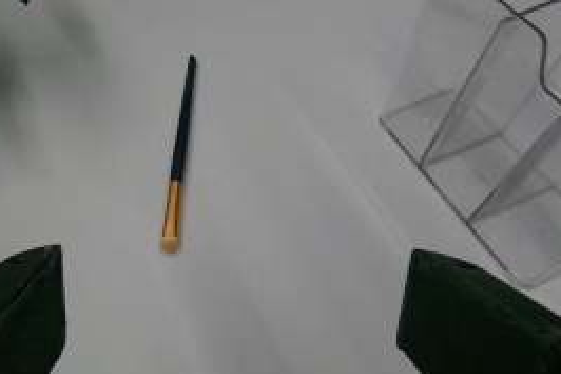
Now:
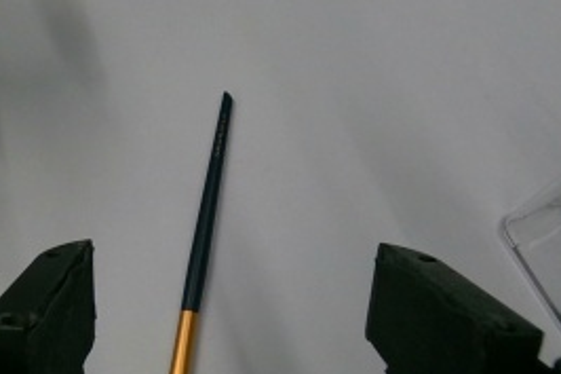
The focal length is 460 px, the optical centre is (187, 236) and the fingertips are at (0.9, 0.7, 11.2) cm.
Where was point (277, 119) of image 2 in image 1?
[229, 71]
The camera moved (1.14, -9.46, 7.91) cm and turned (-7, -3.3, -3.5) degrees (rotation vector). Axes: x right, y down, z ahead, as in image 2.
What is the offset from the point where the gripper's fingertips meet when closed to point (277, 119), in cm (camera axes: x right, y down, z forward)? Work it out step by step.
Same point in image 1: (229, 71)
Lens distortion: small
Corrected for the turn = (229, 71) rotated by (7, 3.3, 3.5) degrees = (271, 7)
Parallax in y = 7 - 119 = -112 px
Pixels from centre = 7 - 236 = -229 px
Depth = (focal length * move down - pixels from centre * move ahead) / parallax = (460 * (-9.46) - (-229) * 7.91) / (-112) = (-4351.6 - (-1811.39)) / (-112) = -2540.21 / (-112) = 22.7 cm
Right of the camera = (x - centre x) * depth / focal length = (277 - 187) * 22.7 / 460 = 4.4 cm
Down from the camera = (y - centre y) * depth / focal length = (119 - 236) * 22.7 / 460 = -5.8 cm
From the fingertips = (right, down, depth) - fingertips = (4.4, -5.8, 22.7) - (0.9, 0.7, 11.2) = (3.5, -6.5, 11.5) cm
Between the fingers? no
